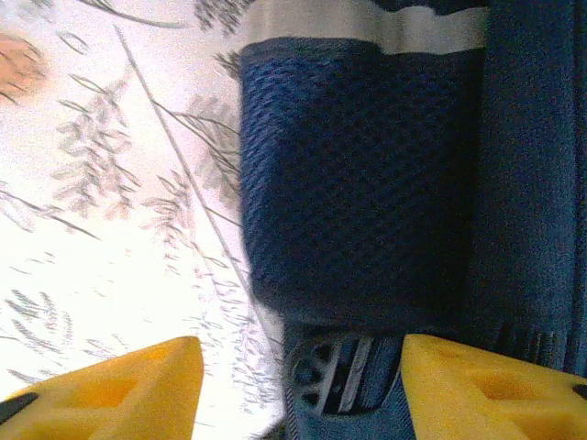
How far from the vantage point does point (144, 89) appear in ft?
0.386

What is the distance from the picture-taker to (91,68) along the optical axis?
4.35 inches

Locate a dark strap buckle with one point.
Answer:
[339,371]

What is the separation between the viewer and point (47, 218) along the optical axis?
0.367 ft

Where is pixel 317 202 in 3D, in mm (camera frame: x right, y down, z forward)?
(5, -5, 93)

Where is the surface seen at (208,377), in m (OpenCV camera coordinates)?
(-0.035, 0.063, 0.143)

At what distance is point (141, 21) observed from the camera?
0.114m

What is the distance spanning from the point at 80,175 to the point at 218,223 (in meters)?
0.048

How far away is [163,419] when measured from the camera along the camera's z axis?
0.069 meters

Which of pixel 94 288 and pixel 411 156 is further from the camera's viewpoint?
pixel 94 288

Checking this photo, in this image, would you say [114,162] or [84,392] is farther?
[114,162]

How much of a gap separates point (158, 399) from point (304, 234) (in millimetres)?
49

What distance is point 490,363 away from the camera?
0.072 m

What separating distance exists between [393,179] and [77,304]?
0.359 feet

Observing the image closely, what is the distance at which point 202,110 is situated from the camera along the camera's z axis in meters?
0.126

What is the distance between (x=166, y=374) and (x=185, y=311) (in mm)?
65

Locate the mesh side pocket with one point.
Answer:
(358,211)

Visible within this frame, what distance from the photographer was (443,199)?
0.093 metres
